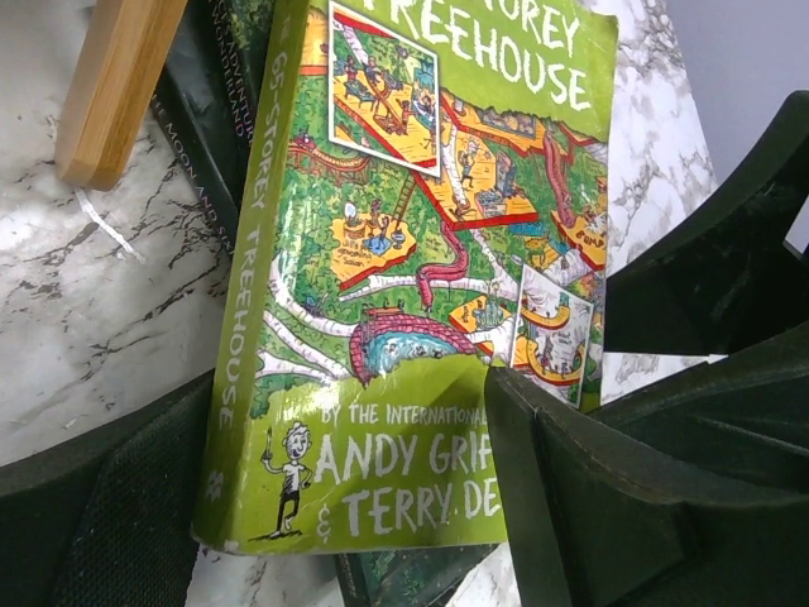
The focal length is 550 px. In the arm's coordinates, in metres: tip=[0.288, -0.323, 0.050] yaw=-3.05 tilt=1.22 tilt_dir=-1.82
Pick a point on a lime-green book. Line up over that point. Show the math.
Lime-green book: pixel (417, 275)
Where the gripper would land: (357, 378)
Offset right in the image ≈ 0.005 m
Offset up in the image ≈ 0.027 m
Image right, in the arm's axes = (cos(yaw), sin(yaw)) = (cos(-3.05), sin(-3.05)) = (-0.996, -0.091)
Image up, in the arm's axes = (-sin(yaw), cos(yaw)) = (0.091, -0.996)
Move = offset right × image right + offset up × image up = 0.005 × (-0.996, -0.091) + 0.027 × (0.091, -0.996) = (-0.003, -0.027) m
Goal = tip + move = (0.288, -0.323) + (-0.003, -0.027) = (0.285, -0.350) m
Length of the move = √((-0.003)² + (-0.027)²) = 0.027 m
Lined up before the move (within 0.02 m)? 0.027 ≥ 0.02, so no
